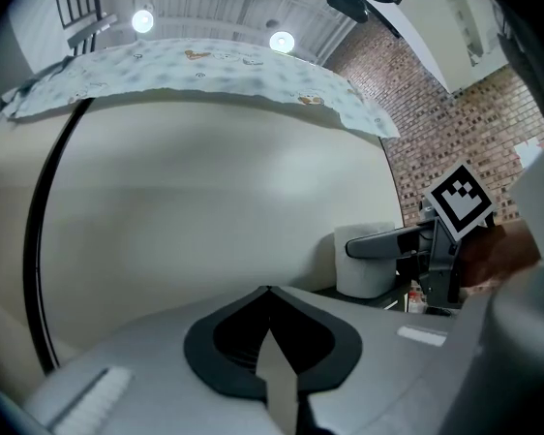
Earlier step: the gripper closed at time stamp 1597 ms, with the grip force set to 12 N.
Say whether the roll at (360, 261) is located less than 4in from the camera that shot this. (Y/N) N
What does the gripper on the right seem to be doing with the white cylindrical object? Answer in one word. Grasping
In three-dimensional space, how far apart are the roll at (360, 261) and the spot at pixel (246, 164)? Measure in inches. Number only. 8.9
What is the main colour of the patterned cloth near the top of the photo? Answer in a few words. Pale blue
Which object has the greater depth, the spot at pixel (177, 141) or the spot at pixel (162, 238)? spot at pixel (177, 141)
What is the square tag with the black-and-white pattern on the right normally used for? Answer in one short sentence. It helps a camera track the position of the thing it's attached to.
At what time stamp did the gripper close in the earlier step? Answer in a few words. 1597 ms
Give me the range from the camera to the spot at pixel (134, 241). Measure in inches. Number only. 6.2
